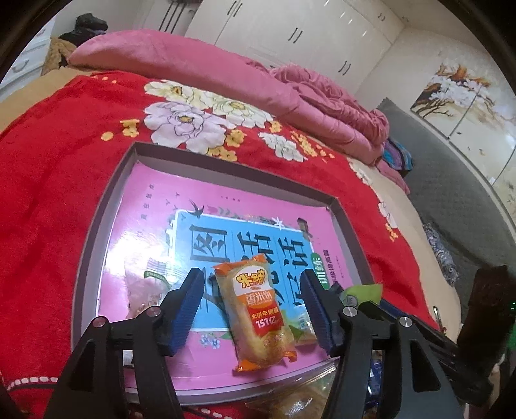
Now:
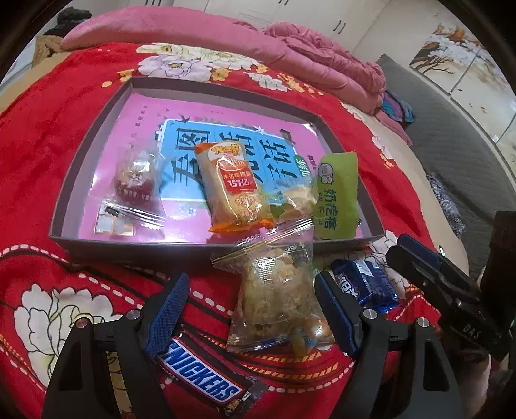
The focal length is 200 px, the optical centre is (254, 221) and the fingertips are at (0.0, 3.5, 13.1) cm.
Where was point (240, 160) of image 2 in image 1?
[266, 290]
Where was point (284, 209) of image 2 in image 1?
[304, 333]
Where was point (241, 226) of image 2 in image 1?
[268, 365]
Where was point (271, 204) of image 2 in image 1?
[292, 328]
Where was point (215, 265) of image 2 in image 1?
[248, 406]
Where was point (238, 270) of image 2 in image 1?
[269, 411]
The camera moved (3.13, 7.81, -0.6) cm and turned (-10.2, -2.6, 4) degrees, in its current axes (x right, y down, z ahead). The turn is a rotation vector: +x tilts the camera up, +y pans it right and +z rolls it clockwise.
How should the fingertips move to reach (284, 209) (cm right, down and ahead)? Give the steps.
Match in image 1: (304, 333)
Lens distortion: too large to triangulate
Depth: about 16.8 cm
Right of the camera = (x - centre x) * depth / focal length = (284 - 254) * 16.8 / 200 = 2.5 cm
Down from the camera = (y - centre y) * depth / focal length = (209 - 221) * 16.8 / 200 = -1.0 cm
From the fingertips = (right, down, depth) - fingertips = (2.5, -1.0, 16.8) - (0.0, 3.5, 13.1) = (2.5, -4.5, 3.7) cm
Would closing now pinch that exact spot? no
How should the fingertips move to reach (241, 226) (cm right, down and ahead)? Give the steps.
Match in image 1: (268, 365)
Lens distortion: too large to triangulate
Depth: about 14.2 cm
Right of the camera = (x - centre x) * depth / focal length = (241 - 254) * 14.2 / 200 = -0.9 cm
Down from the camera = (y - centre y) * depth / focal length = (226 - 221) * 14.2 / 200 = 0.4 cm
From the fingertips = (right, down, depth) - fingertips = (-0.9, 0.4, 14.2) - (0.0, 3.5, 13.1) = (-0.9, -3.1, 1.1) cm
Would closing now pinch that exact spot? no
